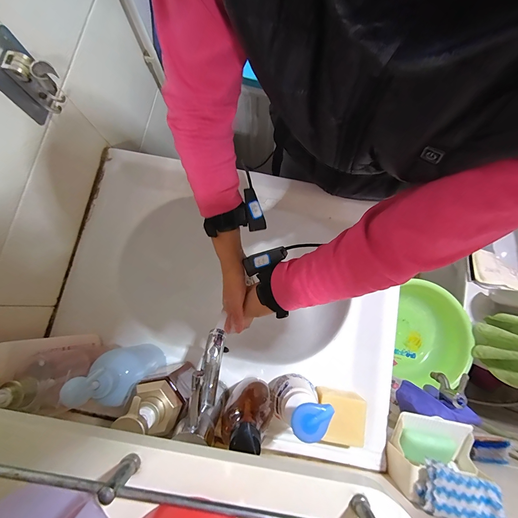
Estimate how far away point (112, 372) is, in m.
0.370
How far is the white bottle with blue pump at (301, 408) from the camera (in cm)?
41.0
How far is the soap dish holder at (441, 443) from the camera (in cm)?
41.7
